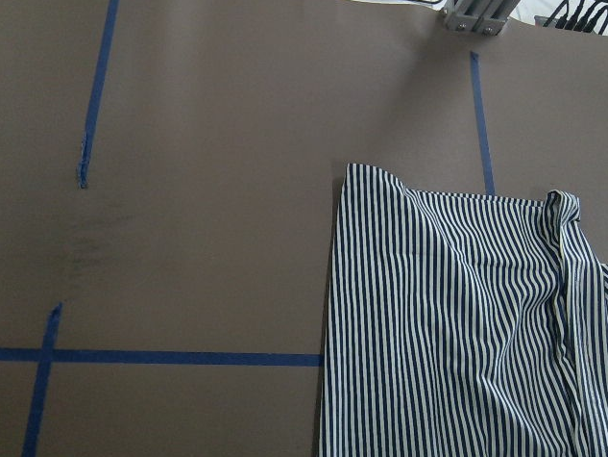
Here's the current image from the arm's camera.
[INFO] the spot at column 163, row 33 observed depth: 46 cm
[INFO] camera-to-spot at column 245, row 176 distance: 43 cm
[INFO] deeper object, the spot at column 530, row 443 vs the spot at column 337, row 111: the spot at column 337, row 111
